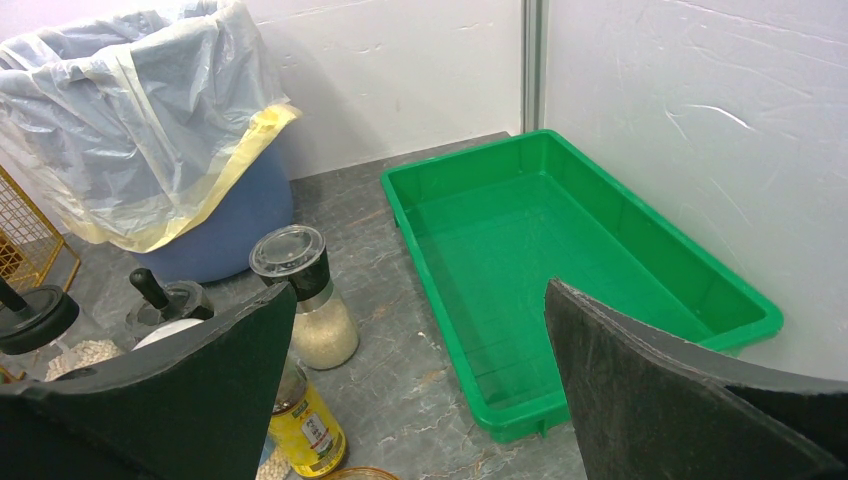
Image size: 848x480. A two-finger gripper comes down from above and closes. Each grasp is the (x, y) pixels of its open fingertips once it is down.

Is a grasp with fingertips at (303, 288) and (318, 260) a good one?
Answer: No

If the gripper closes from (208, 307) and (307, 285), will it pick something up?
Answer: No

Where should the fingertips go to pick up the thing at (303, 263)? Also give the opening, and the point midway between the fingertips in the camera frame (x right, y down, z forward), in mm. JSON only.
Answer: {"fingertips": [[250, 295], [342, 254]], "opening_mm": 83, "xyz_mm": [-105, 28, 368]}

